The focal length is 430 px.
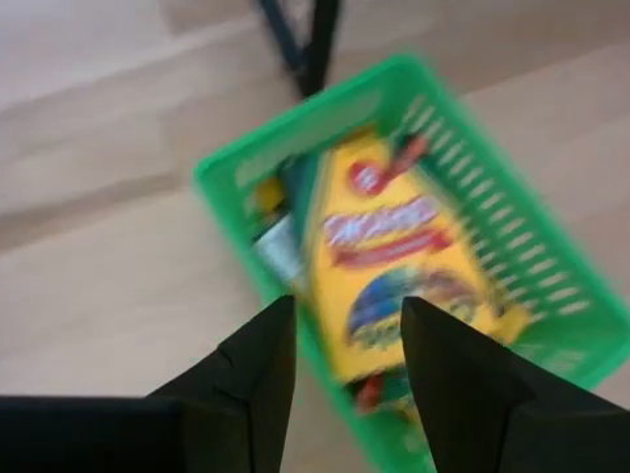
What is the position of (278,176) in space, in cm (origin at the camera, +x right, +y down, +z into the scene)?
(-1.5, -2.5, 18.1)

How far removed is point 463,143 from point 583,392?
0.403 ft

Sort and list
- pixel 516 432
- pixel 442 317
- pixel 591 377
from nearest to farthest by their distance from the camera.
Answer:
pixel 516 432
pixel 442 317
pixel 591 377

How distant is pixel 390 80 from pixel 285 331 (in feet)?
0.438

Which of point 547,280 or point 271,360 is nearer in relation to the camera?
point 271,360

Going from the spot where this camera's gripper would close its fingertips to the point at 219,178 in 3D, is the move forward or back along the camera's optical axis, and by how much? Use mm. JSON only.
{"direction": "forward", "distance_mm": 49}

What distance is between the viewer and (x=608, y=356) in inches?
5.65

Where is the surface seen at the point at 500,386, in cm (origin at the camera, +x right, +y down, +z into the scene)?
(2.8, 2.3, 6.4)

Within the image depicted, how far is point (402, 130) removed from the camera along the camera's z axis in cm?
19.0

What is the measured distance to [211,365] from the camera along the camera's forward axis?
0.222 feet

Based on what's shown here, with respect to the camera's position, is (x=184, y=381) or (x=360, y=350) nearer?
(x=184, y=381)

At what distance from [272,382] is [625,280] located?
0.209 metres

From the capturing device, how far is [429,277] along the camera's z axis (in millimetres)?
162

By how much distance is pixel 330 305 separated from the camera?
0.516 feet

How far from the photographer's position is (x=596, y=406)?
0.058 m

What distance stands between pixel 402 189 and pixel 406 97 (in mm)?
41

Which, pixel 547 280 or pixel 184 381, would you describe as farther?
pixel 547 280

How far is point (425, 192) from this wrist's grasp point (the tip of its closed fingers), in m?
0.084

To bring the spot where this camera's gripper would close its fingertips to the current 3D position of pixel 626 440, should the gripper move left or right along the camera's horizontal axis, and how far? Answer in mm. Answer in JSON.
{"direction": "right", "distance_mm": 22}

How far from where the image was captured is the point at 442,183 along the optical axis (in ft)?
0.604

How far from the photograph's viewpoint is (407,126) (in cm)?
18.7

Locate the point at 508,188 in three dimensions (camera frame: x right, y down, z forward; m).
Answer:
(0.073, -0.018, 0.161)

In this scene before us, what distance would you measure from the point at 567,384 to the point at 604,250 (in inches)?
7.14

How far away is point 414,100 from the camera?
17.9cm

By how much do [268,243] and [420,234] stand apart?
6.1 cm

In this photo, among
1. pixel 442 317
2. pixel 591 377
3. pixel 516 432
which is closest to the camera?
pixel 516 432

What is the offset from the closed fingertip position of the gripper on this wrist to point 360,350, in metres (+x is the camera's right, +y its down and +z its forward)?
(0.008, 0.021, 0.043)
